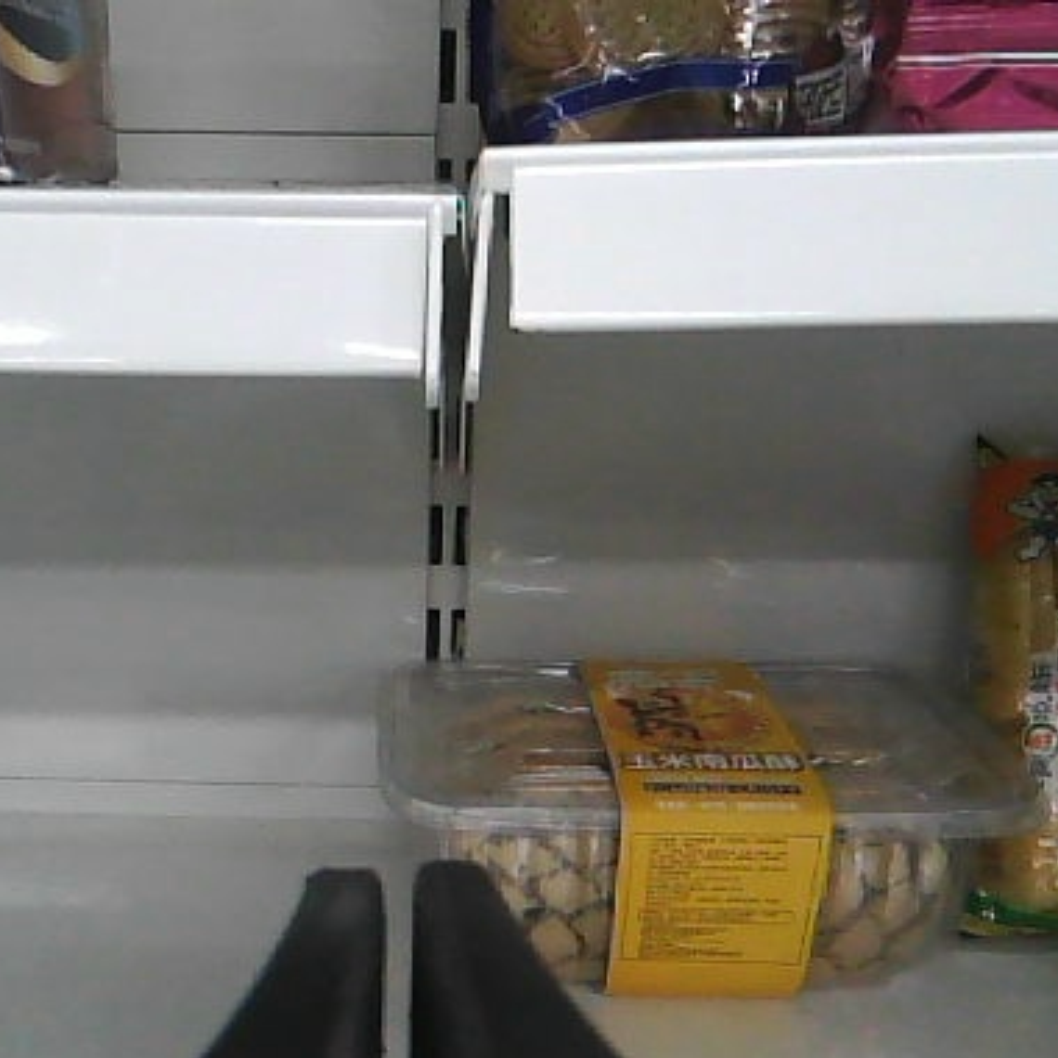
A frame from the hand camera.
* **width of the yellow label:** 7 cm
* **the yellow label depth estimate:** 49 cm
